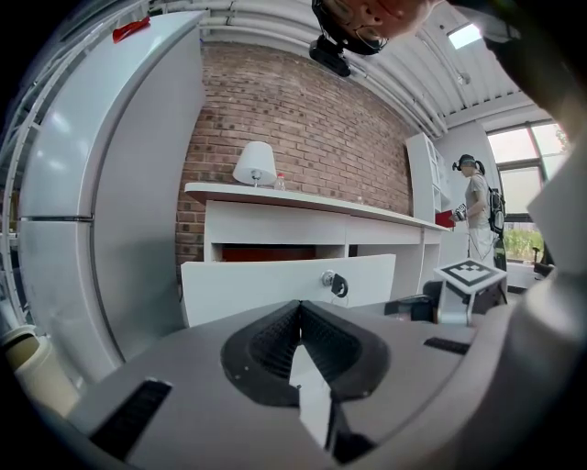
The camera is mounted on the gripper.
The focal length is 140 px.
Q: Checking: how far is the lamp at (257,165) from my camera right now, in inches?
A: 21 in
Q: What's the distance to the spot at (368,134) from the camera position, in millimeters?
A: 1078 mm
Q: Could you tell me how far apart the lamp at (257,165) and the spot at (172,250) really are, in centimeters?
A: 58 cm
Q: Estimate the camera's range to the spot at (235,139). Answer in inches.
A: 28 in
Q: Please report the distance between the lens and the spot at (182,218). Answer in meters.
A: 0.64 m
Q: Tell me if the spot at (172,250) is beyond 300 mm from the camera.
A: Yes
